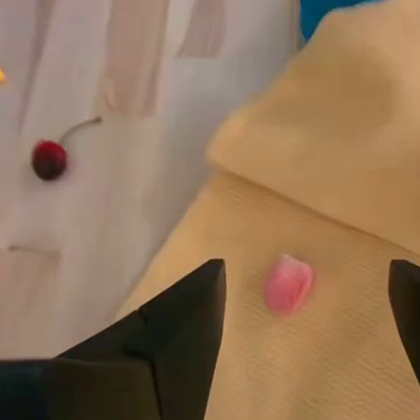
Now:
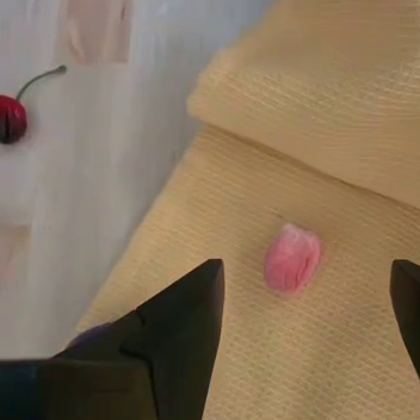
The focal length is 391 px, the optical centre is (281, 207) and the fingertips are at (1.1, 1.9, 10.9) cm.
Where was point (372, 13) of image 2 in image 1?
[358, 86]
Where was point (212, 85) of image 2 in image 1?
[227, 138]
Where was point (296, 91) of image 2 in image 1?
[296, 145]
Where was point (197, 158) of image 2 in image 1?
[210, 197]
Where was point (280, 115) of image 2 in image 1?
[282, 164]
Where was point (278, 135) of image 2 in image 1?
[280, 180]
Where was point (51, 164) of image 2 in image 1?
[84, 198]
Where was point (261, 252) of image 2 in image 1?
[262, 279]
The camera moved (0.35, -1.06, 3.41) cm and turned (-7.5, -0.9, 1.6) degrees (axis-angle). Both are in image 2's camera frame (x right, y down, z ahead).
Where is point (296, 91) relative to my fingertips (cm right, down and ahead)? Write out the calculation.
Match in image 1: (296, 145)
Lens distortion: small
Corrected for the turn = (296, 145) rotated by (7.5, 0.9, -1.6) degrees = (300, 91)
Shift in x = 300 - 296 = 4 px, too small to triangulate
Estimated depth: about 16.3 cm
Right of the camera = (x - centre x) * depth / focal length = (296 - 281) * 16.3 / 391 = 0.6 cm
Down from the camera = (y - centre y) * depth / focal length = (91 - 207) * 16.3 / 391 = -4.8 cm
From the fingertips = (right, down, depth) - fingertips = (0.6, -4.8, 16.3) - (1.1, 1.9, 10.9) = (-0.5, -6.7, 5.4) cm
Between the fingers? no
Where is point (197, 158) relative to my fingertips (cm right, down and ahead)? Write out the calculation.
Match in image 1: (210, 197)
Lens distortion: small
Corrected for the turn = (210, 197) rotated by (7.5, 0.9, -1.6) degrees = (215, 147)
Shift in x = 215 - 197 = 18 px
Pixels from centre = 215 - 281 = -66 px
Depth = (focal length * move right - pixels from centre * move ahead) / shift = (391 * 0.35 - (-66) * 3.41) / 18 = (136.85 - (-225.06)) / 18 = 361.91 / 18 = 20.1 cm
Right of the camera = (x - centre x) * depth / focal length = (197 - 281) * 20.1 / 391 = -4.3 cm
Down from the camera = (y - centre y) * depth / focal length = (158 - 207) * 20.1 / 391 = -2.5 cm
From the fingertips = (right, down, depth) - fingertips = (-4.3, -2.5, 20.1) - (1.1, 1.9, 10.9) = (-5.4, -4.4, 9.2) cm
Between the fingers? no
